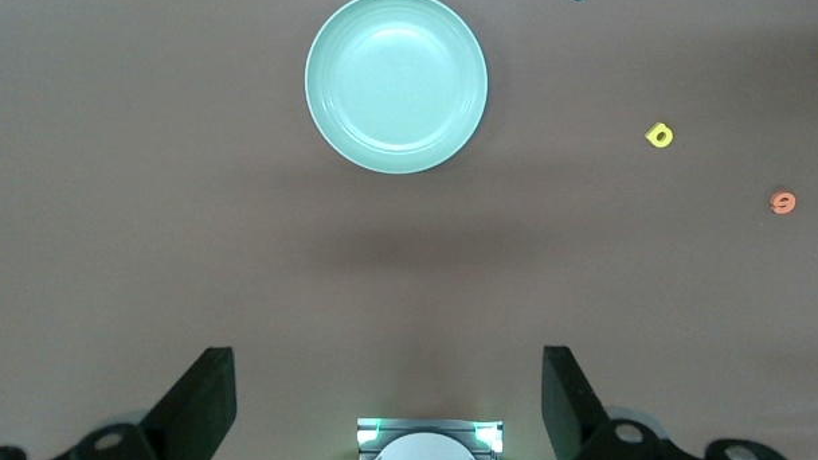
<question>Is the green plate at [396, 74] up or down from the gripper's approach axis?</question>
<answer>Up.</answer>
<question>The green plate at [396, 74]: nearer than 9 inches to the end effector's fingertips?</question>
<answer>No.</answer>
